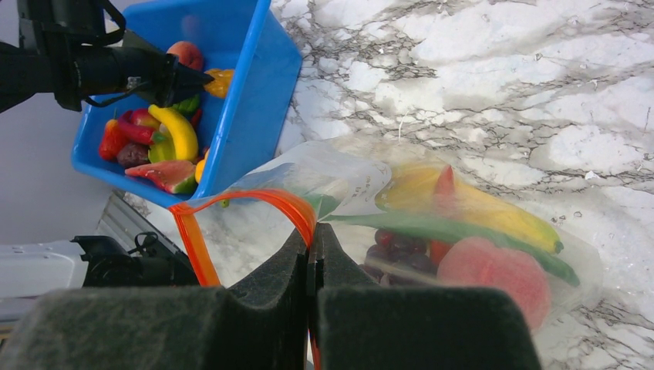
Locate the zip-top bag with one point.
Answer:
[339, 173]

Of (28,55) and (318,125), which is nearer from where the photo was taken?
(28,55)

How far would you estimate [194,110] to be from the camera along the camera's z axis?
0.609 m

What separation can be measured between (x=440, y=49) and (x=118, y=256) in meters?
0.511

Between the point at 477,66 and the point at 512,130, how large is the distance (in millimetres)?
86

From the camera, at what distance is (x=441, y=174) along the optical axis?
33.4 cm

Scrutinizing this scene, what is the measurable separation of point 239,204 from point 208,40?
30.1cm

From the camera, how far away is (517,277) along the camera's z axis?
241mm

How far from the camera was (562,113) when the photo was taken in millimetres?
320

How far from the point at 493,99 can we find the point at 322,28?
28.3 centimetres

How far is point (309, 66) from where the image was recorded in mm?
505

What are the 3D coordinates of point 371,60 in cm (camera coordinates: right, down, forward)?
(5.6, -17.1, 44.9)

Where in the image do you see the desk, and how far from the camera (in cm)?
(501,77), 35.7 cm

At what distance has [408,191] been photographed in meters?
0.310

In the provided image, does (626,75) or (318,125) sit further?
(318,125)

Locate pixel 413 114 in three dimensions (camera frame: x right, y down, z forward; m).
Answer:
(0.101, -0.088, 0.401)

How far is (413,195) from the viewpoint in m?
0.308

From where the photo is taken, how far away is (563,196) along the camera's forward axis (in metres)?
0.306

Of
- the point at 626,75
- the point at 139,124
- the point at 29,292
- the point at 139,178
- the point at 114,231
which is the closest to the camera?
the point at 626,75
